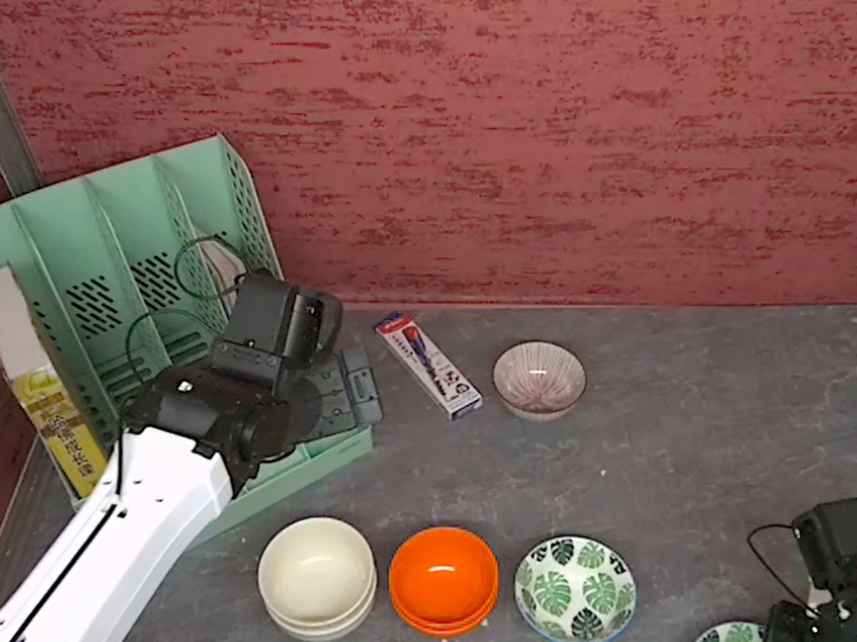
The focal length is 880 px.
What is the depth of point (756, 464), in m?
1.08
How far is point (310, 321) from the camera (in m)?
0.63
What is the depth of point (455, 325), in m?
1.22
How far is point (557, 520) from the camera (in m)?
1.02
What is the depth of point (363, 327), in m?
1.21
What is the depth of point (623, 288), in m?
1.25
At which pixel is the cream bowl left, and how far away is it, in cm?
(319, 574), 92.7 cm
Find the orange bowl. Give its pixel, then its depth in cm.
(442, 582), 92.8 cm
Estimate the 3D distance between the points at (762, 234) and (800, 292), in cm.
13.2
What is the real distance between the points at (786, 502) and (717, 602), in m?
0.16
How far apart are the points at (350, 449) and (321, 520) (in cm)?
15.7
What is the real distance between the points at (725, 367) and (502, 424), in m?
0.32
